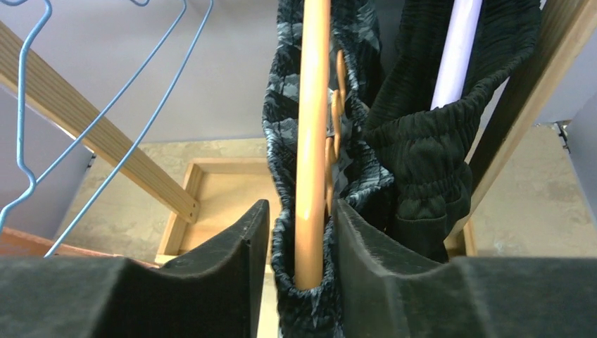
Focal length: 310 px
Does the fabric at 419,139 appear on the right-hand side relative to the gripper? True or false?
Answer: True
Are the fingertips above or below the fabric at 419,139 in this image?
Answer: Below
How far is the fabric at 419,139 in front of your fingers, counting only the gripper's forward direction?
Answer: 1.0cm
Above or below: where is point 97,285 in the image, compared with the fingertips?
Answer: Below
